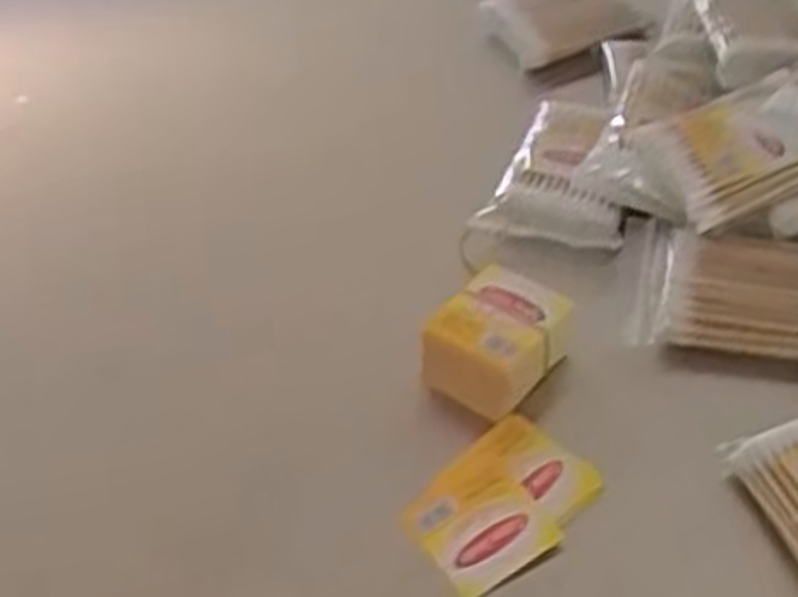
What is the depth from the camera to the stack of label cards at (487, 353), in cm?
45.0
